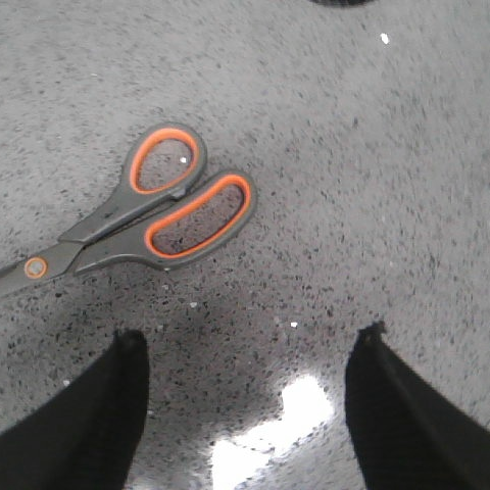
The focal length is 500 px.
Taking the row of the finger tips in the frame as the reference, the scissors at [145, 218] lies above it.
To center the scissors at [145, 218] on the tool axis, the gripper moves 5.7 cm left and 2.3 cm down.
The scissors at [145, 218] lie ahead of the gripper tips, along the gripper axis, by 16.5 cm.
